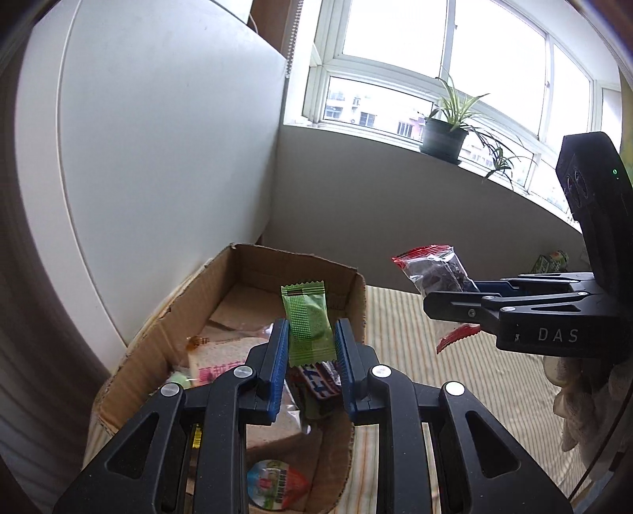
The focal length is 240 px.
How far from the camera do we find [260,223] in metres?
0.674

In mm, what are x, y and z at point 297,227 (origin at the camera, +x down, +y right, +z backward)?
(-115, -45, -777)

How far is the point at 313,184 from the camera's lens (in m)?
0.697

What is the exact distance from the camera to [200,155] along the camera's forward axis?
0.930 feet

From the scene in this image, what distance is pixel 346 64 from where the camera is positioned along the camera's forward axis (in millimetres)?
1004

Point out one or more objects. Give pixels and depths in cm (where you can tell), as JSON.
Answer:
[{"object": "open cardboard box", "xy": [253, 268], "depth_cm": 30.8}, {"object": "white cabinet", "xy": [158, 137], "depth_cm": 18.8}, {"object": "round snack lid", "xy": [277, 484]}, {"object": "date bag", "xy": [435, 268], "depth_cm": 15.6}, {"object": "potted plant", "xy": [444, 136], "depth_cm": 57.1}, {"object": "green carton", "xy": [551, 261]}]

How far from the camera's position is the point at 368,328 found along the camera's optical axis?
29.1 cm

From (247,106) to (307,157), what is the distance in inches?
11.82

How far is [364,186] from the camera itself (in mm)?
682

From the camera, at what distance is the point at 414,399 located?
0.204ft

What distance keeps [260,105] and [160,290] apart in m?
0.426

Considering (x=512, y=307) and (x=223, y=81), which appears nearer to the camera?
(x=512, y=307)

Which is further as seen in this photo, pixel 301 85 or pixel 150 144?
pixel 301 85

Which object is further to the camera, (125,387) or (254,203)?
(254,203)

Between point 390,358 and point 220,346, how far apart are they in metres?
0.185

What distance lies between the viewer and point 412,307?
0.332 metres

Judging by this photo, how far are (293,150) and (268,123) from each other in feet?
0.464

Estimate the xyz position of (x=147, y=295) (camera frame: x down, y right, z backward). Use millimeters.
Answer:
(37, -186, -230)
